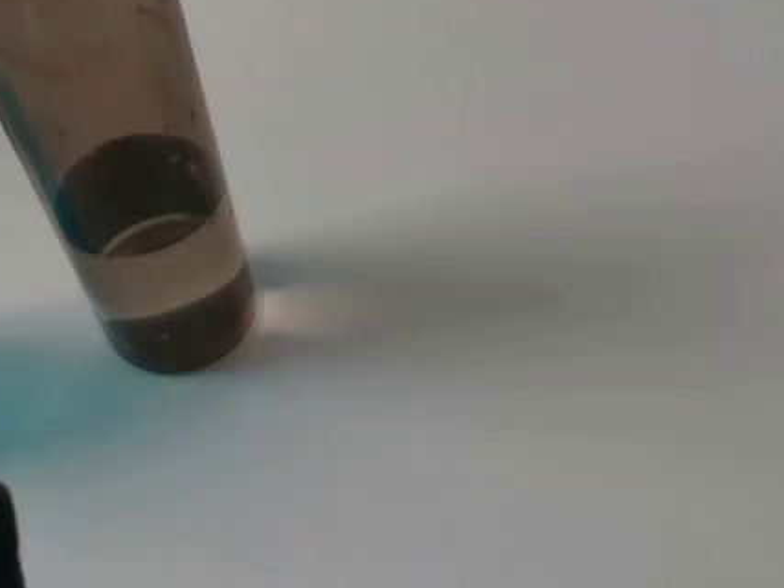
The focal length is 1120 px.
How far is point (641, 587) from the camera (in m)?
0.378
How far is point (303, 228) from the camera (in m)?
0.485
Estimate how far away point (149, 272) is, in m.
0.394
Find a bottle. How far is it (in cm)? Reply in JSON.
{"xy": [70, 13], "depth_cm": 31.7}
